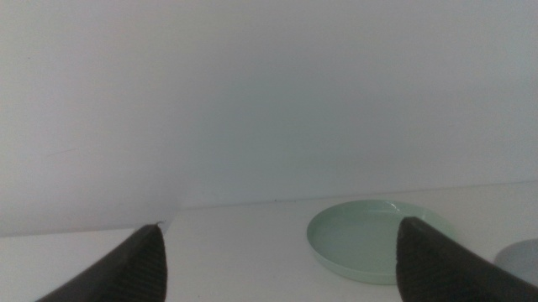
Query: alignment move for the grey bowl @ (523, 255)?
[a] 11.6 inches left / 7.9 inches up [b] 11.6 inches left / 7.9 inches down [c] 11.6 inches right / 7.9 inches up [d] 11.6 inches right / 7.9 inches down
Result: d
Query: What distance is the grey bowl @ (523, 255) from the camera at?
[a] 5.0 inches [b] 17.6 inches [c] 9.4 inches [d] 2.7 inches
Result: b
